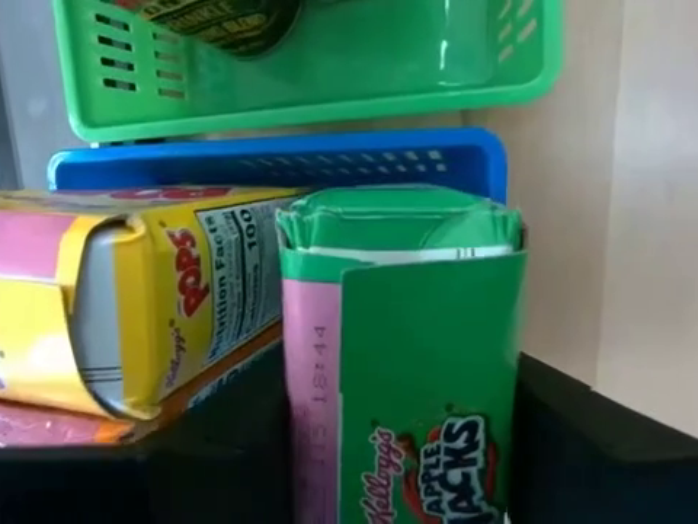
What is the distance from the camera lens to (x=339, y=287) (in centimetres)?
6.5

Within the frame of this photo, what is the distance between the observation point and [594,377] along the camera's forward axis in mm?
182

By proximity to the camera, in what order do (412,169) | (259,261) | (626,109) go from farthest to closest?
(626,109) → (412,169) → (259,261)

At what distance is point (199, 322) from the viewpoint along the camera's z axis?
0.305 ft

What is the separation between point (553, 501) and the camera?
6.9cm

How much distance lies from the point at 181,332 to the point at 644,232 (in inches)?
6.36

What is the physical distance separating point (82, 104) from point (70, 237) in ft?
0.332

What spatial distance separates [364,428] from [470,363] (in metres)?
0.018

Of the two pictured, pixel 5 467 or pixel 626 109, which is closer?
pixel 5 467

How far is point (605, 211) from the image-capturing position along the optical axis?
17.1 centimetres

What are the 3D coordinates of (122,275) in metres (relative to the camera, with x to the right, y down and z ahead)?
(-0.038, 0.002, 0.078)

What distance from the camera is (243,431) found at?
62 millimetres

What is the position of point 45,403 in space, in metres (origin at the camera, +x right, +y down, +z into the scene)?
(-0.056, 0.026, 0.086)

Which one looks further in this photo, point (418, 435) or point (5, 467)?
point (418, 435)

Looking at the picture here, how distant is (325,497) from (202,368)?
4.0cm

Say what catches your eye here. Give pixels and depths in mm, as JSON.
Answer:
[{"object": "green cereal box", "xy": [418, 335], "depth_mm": 65}, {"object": "yellow-red cereal box", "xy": [53, 320], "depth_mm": 78}]

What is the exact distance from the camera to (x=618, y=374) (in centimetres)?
18.0

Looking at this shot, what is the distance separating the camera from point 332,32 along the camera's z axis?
0.601 ft
